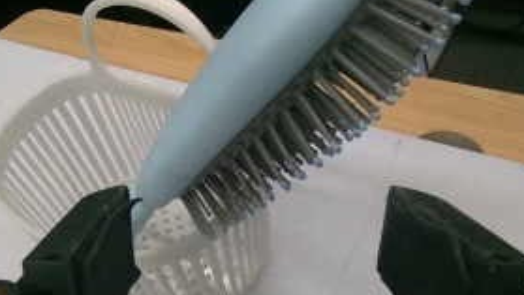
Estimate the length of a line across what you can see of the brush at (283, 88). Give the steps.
Physical span ≈ 3.9 cm
Endpoints: (227, 34), (341, 143)
Span in the image = √((341 - 227)² + (143 - 34)²) = 158 px
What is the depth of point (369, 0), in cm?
8.6
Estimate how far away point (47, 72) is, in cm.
40.9
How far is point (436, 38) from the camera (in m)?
0.087
